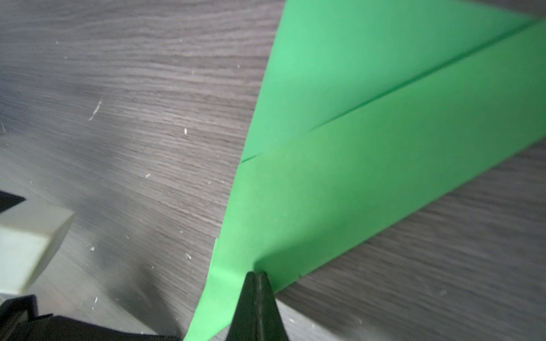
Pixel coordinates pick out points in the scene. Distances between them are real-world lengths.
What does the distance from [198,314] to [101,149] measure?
125 mm

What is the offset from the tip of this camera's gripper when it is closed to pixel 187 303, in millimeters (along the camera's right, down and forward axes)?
(-48, 31, 31)

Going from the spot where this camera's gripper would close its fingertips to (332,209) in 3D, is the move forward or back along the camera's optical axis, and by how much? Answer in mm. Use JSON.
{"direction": "back", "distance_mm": 20}

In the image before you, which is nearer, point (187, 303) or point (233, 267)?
point (233, 267)

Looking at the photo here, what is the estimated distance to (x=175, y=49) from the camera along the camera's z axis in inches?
3.68

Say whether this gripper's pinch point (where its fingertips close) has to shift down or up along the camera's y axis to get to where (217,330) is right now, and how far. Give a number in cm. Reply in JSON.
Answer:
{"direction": "down", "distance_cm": 4.0}

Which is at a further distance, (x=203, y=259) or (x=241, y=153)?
(x=203, y=259)

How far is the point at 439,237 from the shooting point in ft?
0.21

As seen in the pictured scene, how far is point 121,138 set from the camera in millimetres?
124

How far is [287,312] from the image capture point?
3.69 inches

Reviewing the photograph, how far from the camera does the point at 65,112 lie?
0.15 metres

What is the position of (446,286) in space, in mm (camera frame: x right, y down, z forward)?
(63, 36, 64)

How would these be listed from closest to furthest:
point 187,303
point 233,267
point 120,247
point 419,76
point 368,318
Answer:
point 419,76, point 368,318, point 233,267, point 187,303, point 120,247

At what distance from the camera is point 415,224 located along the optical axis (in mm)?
65

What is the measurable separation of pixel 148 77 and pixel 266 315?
0.12m

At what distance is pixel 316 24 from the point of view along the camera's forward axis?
6.5 centimetres

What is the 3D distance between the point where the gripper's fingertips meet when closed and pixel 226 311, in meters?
0.03

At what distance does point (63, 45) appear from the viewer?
0.13 metres

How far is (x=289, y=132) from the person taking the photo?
2.98 inches

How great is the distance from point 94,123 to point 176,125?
0.257 ft

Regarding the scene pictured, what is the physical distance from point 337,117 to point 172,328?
0.559 feet

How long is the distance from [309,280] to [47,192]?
0.846 ft

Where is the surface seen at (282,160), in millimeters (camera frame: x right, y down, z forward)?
(8, -4, 79)

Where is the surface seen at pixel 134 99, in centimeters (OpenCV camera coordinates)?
(-7.4, -4.0, 11.2)

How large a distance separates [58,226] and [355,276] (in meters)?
0.14

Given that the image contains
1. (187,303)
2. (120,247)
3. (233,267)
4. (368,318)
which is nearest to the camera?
(368,318)
